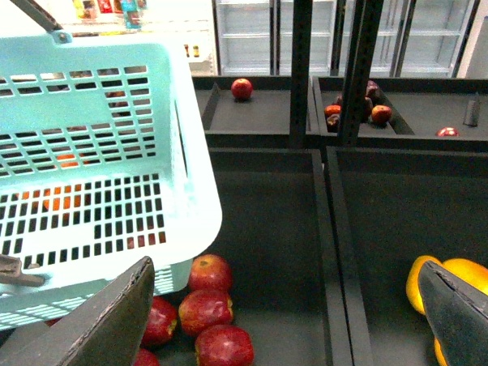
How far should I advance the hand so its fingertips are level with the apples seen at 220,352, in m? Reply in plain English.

The fingertips would draw even with the apples seen at 220,352 after a forward move of 0.194 m.

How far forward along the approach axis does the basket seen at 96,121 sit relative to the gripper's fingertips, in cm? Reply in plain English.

The approach-axis offset between the TCP and the basket seen at 96,121 is 32.3 cm.

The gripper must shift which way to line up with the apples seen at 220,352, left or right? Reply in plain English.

To bring the tool in line with the apples seen at 220,352, nudge it left.

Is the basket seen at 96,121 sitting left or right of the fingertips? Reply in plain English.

To bring the tool in line with the basket seen at 96,121, nudge it left.

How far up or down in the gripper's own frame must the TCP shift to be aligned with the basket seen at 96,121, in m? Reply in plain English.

The TCP, moving up or down in the gripper's own frame to center on the basket seen at 96,121, needs to go 0.050 m down.

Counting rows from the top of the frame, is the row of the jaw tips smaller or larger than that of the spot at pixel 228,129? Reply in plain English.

The row number is larger for the jaw tips.

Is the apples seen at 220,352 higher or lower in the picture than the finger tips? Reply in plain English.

In the picture, the apples seen at 220,352 appears lower than the finger tips.

